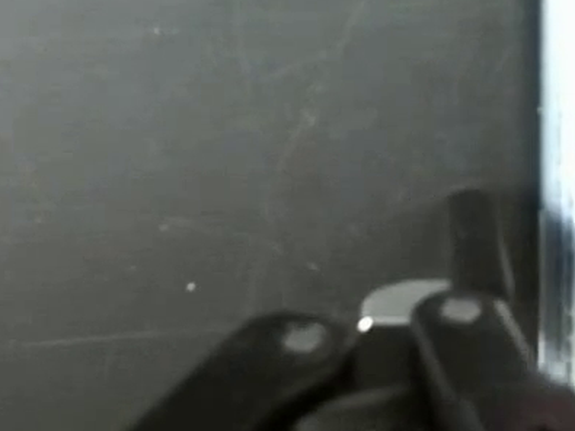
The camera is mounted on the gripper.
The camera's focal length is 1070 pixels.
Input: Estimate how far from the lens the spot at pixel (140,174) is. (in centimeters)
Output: about 17.8 centimeters
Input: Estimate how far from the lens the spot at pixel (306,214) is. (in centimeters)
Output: about 17.8 centimeters
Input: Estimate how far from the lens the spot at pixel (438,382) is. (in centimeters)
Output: about 11.0 centimeters
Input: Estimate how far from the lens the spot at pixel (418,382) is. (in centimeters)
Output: about 12.0 centimeters
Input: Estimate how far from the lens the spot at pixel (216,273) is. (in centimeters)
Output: about 18.3 centimeters
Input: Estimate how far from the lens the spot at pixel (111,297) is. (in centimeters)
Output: about 18.6 centimeters
